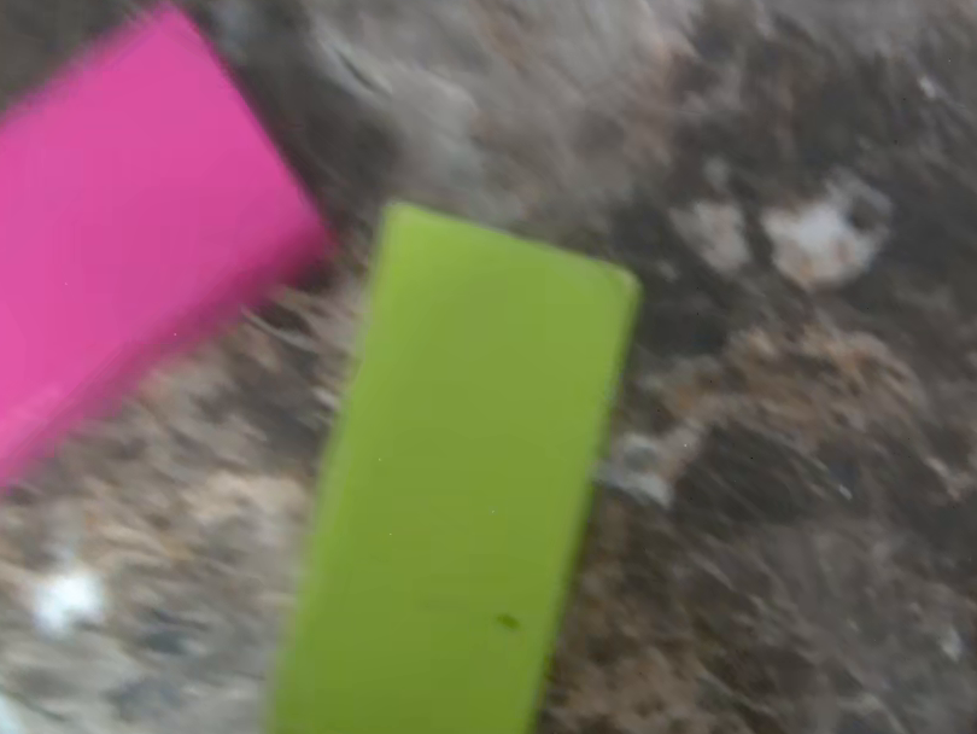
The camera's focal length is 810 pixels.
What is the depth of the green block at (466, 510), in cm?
9.4
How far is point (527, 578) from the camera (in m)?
0.09
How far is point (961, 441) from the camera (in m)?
0.11
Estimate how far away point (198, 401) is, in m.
0.11
